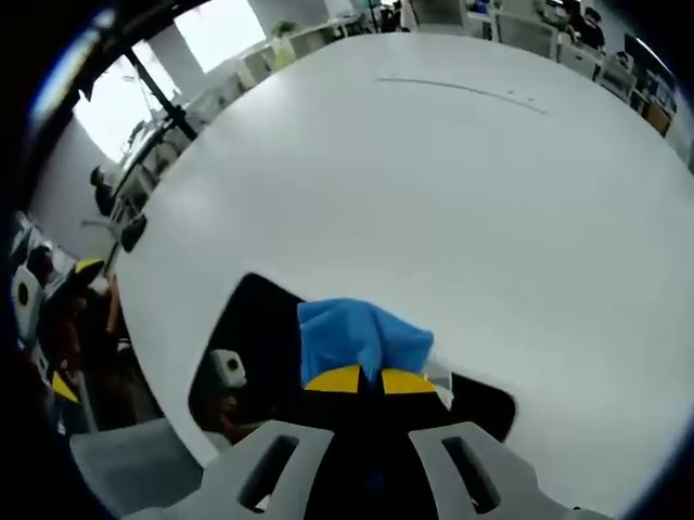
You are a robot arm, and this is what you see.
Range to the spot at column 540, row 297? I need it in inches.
4.8 in
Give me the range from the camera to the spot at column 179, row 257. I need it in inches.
9.0 in
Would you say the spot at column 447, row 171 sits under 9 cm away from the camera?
No
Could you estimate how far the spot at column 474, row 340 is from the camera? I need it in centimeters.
12.5 cm
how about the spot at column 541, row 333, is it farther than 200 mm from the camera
No
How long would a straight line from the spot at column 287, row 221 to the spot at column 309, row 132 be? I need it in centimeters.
14.9 cm
